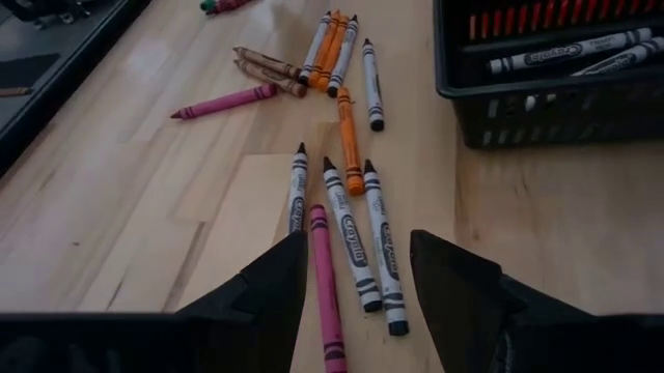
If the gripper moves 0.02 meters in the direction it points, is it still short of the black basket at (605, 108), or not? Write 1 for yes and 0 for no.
1
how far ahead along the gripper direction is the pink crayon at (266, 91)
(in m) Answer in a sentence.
To be level with the pink crayon at (266, 91), the gripper must still advance 0.164 meters.
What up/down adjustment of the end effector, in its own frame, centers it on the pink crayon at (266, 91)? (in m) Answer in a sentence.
The up/down offset of the pink crayon at (266, 91) from the tool axis, in the gripper frame, is 0.039 meters up.
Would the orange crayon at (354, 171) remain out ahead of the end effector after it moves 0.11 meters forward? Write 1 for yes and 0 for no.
0
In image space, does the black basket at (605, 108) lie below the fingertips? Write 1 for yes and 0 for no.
0.
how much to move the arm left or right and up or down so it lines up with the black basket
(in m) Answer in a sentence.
For the TCP to aim directly at the black basket, the required in-plane correction is 0.098 meters to the right and 0.041 meters up.
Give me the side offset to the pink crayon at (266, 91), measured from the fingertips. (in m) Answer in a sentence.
The side-to-side move that centers the gripper on the pink crayon at (266, 91) is 0.062 meters to the left.
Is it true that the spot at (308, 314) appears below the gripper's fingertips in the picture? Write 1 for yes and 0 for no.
1.
